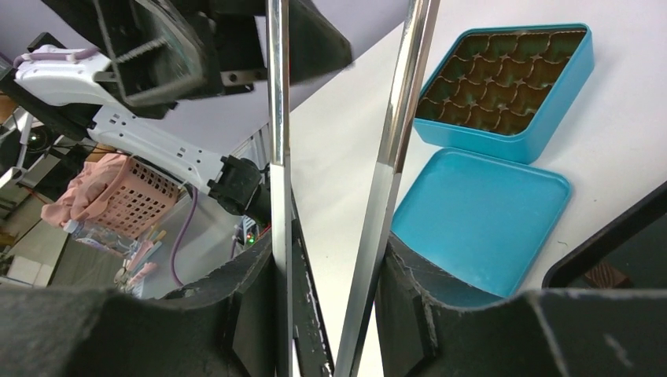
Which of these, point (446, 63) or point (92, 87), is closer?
point (92, 87)

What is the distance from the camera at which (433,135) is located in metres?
0.504

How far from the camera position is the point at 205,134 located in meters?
0.872

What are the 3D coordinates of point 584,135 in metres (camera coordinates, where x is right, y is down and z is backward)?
(0.300, -0.065, -0.401)

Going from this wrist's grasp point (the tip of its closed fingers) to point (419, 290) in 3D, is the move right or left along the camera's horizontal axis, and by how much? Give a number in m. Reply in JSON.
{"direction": "right", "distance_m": 0.021}

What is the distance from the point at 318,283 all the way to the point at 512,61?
1.388ft

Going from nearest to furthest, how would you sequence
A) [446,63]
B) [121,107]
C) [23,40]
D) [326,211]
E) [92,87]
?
[92,87] → [121,107] → [446,63] → [326,211] → [23,40]

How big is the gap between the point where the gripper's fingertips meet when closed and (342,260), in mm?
379

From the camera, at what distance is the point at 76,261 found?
147.10 inches

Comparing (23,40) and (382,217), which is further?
(23,40)

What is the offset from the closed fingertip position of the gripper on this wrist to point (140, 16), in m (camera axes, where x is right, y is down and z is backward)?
(-0.098, -0.108, -0.027)

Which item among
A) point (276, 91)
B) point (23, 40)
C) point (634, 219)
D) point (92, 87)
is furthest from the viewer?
point (23, 40)

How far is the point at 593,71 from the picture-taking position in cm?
43.6

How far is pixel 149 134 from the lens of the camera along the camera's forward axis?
0.521m

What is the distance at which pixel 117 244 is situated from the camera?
3.011ft

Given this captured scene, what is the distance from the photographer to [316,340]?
0.470 meters

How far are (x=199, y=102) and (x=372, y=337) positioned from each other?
663 mm

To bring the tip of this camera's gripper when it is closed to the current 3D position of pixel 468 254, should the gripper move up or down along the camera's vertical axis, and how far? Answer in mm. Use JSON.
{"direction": "down", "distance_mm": 61}

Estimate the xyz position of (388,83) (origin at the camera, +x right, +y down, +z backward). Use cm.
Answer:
(11.4, -21.1, -67.5)

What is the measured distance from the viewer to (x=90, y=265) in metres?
3.415

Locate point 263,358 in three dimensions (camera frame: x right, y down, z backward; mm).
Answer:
(-18, 44, -88)

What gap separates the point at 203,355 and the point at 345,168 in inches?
22.44

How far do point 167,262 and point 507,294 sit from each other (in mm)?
743

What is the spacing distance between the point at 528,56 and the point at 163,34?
0.468m

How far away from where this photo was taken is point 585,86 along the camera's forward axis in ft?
1.419

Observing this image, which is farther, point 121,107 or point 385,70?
point 385,70

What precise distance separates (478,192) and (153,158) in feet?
1.559
